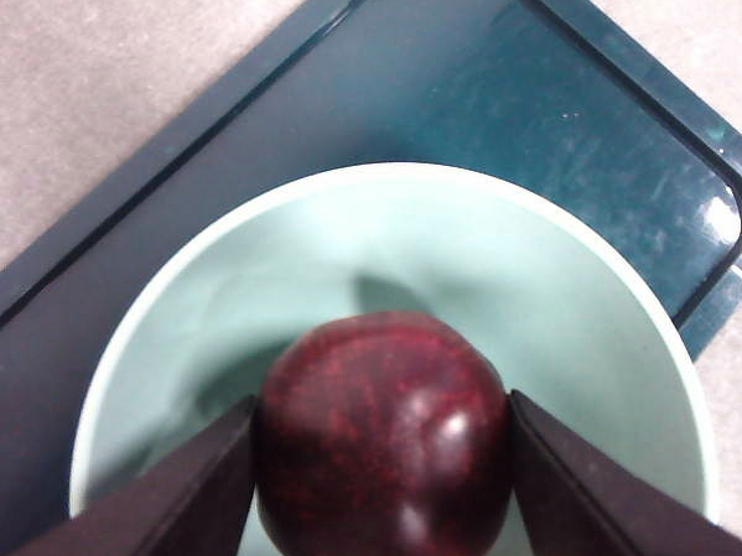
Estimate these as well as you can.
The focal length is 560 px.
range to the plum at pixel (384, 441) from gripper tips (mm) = 21
